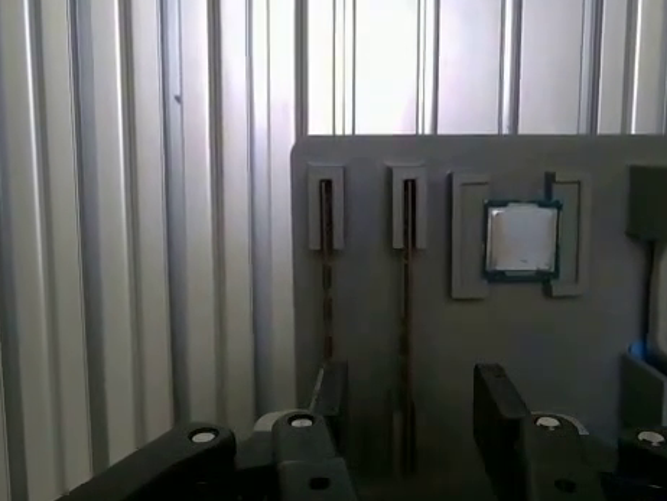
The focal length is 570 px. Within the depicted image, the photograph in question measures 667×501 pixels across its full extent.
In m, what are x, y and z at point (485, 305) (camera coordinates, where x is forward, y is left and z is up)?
(0.269, -0.073, -0.026)

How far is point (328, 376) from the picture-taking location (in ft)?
0.482

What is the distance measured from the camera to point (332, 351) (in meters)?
0.272

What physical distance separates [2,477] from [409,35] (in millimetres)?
291

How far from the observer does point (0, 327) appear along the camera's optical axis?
282 millimetres

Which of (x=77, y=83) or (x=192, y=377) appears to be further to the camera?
(x=192, y=377)

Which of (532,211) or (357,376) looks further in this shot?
(357,376)

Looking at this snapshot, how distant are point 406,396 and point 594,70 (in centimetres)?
17.9

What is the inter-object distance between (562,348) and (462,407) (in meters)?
0.056

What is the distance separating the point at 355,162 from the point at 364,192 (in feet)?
0.047

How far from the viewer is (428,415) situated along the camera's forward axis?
27.8 centimetres

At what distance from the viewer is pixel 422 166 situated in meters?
0.238

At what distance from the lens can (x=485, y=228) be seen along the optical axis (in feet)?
0.834

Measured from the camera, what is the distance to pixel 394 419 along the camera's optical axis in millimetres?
268

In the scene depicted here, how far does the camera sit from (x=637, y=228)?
0.254m

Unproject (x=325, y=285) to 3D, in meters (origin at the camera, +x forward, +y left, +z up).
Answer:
(0.265, 0.003, -0.016)

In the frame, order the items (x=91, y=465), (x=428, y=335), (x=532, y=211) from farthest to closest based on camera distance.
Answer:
(x=91, y=465) → (x=428, y=335) → (x=532, y=211)

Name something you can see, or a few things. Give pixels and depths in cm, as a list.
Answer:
- holder [586, 348]: 27.3 cm
- ram [407, 289]: 26.4 cm
